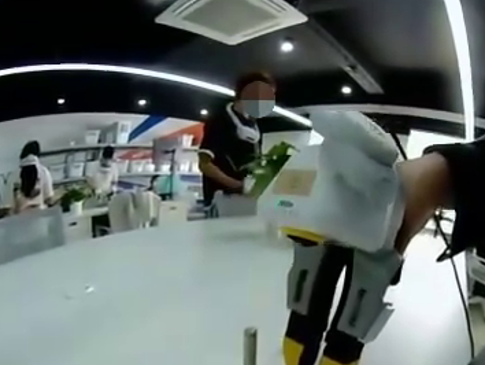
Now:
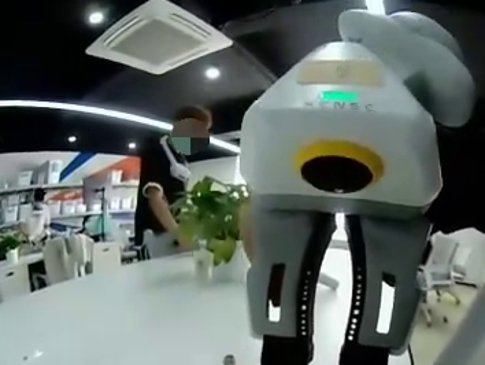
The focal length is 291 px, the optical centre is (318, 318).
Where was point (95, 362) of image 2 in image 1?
[157, 297]
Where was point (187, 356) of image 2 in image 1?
[251, 301]
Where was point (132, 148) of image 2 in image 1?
[204, 115]
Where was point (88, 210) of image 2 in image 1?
[157, 170]
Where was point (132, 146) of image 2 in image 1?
[204, 112]
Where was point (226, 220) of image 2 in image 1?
hidden
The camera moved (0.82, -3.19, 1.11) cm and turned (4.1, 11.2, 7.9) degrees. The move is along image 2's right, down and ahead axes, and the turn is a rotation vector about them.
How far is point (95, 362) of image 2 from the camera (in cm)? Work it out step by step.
Same point in image 1: (157, 297)
Lens distortion: too large to triangulate
Estimated depth ≈ 34.1 cm
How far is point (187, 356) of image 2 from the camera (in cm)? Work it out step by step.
Same point in image 1: (251, 301)
Lens distortion: too large to triangulate
Estimated depth ≈ 39.9 cm
